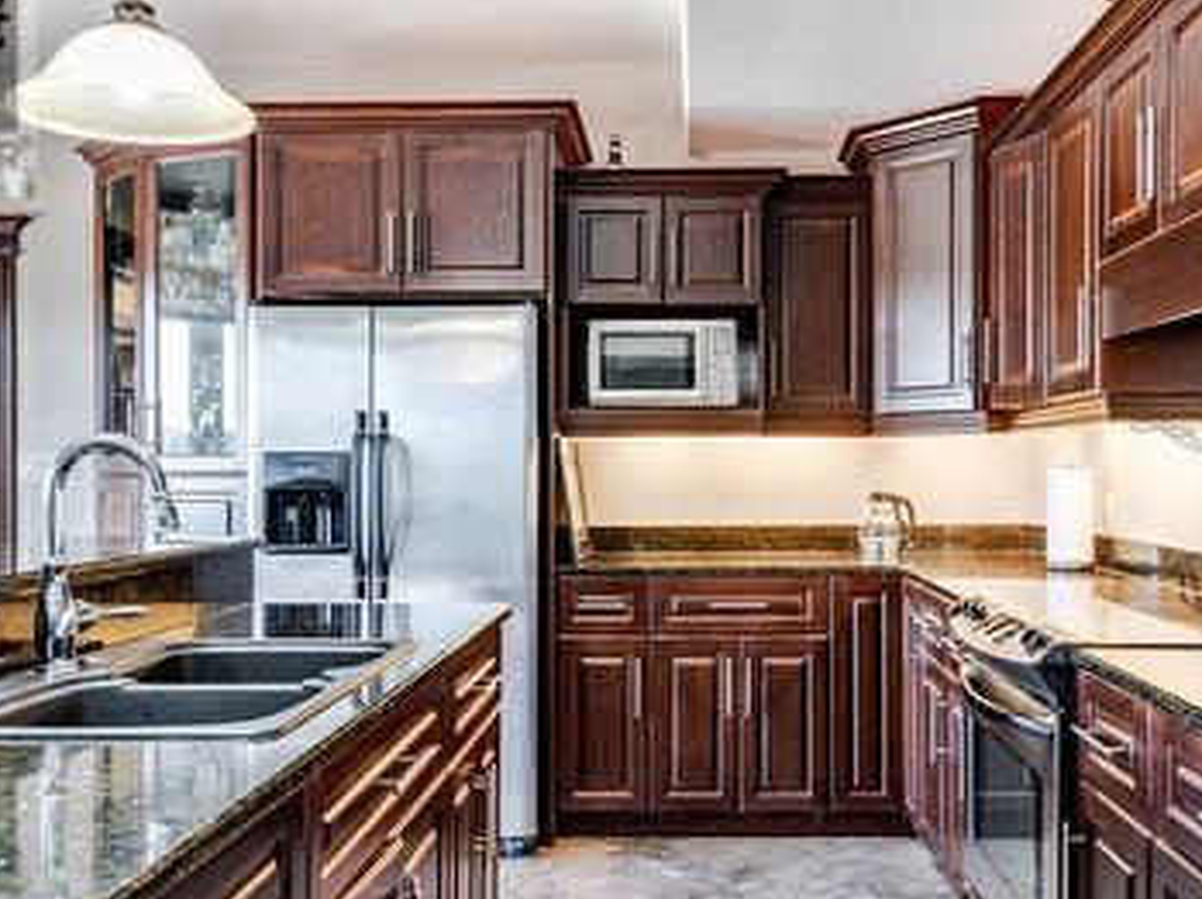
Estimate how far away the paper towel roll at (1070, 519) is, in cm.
399.6
